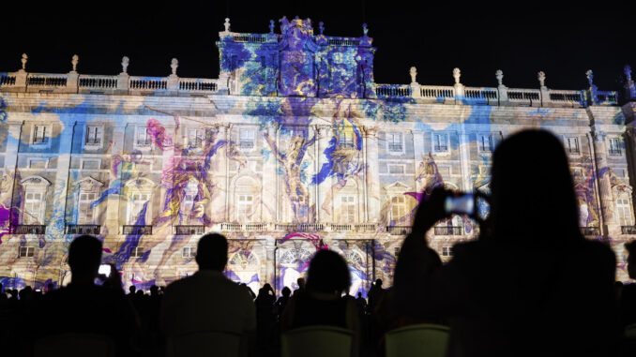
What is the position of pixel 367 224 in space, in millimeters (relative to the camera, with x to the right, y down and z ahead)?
(2541, 2372, 26469)

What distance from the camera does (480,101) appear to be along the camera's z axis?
2980 cm

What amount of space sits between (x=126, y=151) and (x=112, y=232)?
429cm

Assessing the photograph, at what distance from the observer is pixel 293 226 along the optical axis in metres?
25.9

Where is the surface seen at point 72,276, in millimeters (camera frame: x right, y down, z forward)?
(-1663, 668, 3477)

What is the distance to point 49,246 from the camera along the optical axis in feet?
82.3

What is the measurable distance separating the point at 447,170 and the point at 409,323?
2530cm

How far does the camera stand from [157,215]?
85.5 feet

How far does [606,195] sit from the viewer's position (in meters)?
28.7

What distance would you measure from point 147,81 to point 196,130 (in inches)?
166

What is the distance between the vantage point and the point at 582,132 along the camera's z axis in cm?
2975

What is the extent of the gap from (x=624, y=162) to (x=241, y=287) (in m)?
31.6

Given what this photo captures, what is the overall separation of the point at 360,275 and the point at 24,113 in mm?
19258

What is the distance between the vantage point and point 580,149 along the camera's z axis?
97.0 ft

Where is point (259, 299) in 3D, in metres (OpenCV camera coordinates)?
(-1.48, 3.05, 12.93)

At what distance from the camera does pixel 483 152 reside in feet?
95.3

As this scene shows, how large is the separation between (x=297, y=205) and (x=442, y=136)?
9.17 meters

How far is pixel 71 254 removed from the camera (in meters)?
3.45
